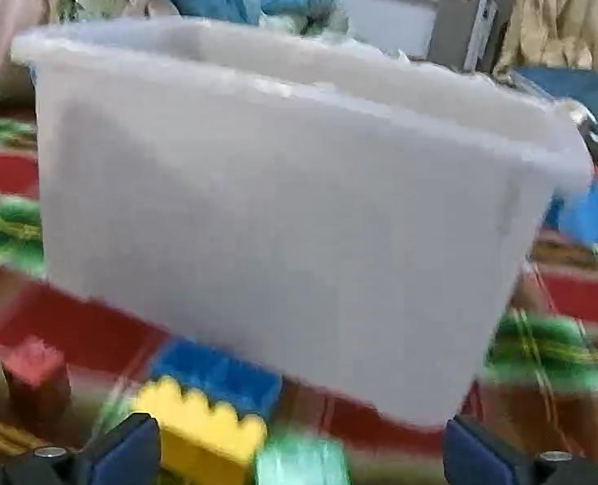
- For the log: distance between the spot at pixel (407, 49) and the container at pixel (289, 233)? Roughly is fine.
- That's roughly 2124 mm.
